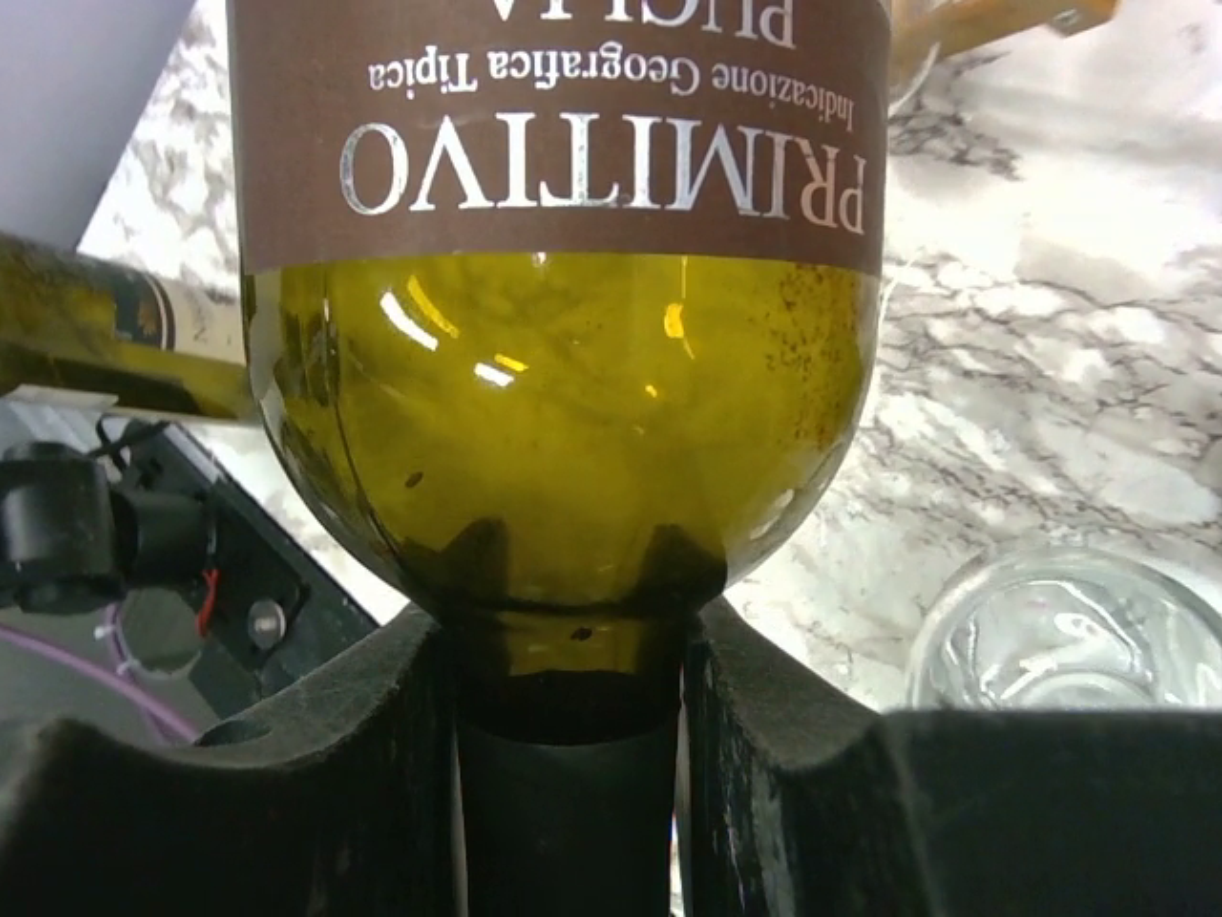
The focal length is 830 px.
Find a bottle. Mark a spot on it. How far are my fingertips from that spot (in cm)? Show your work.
Where the fingertips would meet: pixel (582, 569), depth ≈ 14.9 cm
Bottle: pixel (20, 319), depth ≈ 35.0 cm
Ahead = object depth − fingertip depth = 35.0 − 14.9 = 20.1 cm
Right of the fingertips ≈ -24.8 cm
Down from the fingertips ≈ -8.0 cm
Straight-line distance = √(ahead² + right² + down²) = √(20.1² + (-24.8)² + (-8.0)²) = 32.9 cm
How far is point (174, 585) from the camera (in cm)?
52.5
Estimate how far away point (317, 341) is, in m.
0.09
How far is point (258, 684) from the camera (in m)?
0.52
